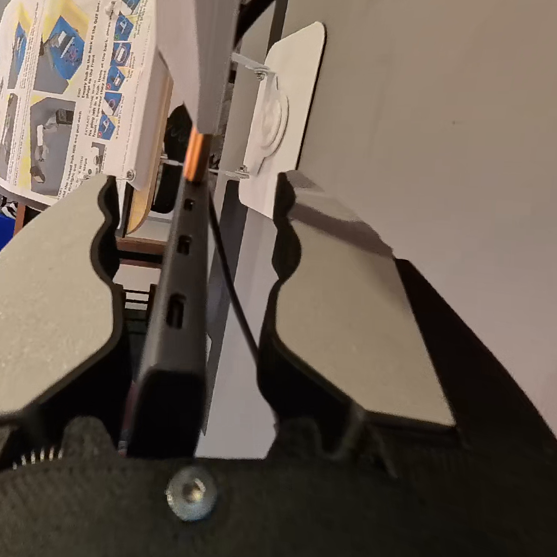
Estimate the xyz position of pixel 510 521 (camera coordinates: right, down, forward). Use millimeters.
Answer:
(26, 28, 63)

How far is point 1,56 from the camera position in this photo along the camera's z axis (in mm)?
558

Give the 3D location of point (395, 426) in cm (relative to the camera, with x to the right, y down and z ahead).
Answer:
(1.5, 2.0, 6.9)

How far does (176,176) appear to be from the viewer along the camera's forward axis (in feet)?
6.394

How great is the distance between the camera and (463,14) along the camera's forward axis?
27.2cm

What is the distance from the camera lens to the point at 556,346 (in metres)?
0.227

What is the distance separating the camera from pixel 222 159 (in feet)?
2.320

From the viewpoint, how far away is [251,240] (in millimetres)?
557

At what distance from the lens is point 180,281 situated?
0.256 ft

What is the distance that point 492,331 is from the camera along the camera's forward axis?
0.254 metres

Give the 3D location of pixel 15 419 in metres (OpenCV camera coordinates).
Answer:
(-0.040, 0.020, 0.058)

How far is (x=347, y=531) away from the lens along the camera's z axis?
5.4 centimetres
